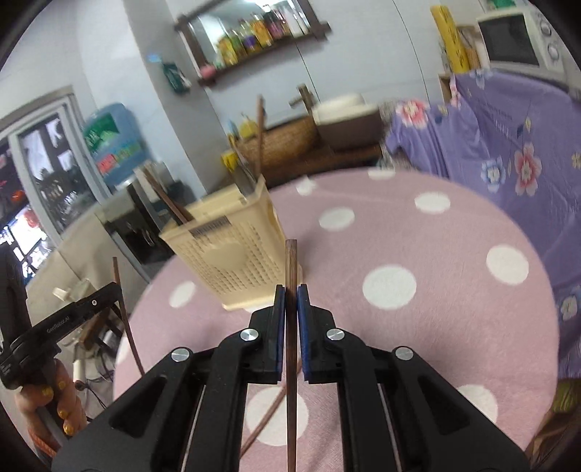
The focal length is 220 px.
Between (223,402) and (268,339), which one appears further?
(268,339)

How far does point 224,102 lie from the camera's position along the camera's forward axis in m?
1.095

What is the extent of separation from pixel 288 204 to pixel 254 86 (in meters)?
0.891

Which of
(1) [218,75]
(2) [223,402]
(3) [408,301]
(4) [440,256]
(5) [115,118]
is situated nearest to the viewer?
(2) [223,402]

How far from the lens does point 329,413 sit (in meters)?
0.159

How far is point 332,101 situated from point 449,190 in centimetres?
47.5

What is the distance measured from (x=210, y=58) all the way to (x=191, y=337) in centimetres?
137.9

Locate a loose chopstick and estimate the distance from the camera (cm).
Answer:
(267,416), 17.1 cm

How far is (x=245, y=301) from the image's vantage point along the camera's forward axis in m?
0.319

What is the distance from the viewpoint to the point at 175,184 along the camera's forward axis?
912mm

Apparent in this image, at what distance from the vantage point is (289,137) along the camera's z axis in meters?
0.782

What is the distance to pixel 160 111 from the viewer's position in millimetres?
783

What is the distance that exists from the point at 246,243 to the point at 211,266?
0.206ft

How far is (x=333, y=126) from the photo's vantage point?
0.656 m

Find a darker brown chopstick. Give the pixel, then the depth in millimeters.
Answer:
(291,268), 118 millimeters

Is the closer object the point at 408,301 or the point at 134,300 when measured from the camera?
the point at 408,301

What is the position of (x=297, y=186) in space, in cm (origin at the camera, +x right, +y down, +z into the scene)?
(1.8, -12.9, 59.6)

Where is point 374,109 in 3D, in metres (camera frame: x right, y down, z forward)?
(0.273, -0.408, 0.610)

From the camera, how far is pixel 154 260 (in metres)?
1.016
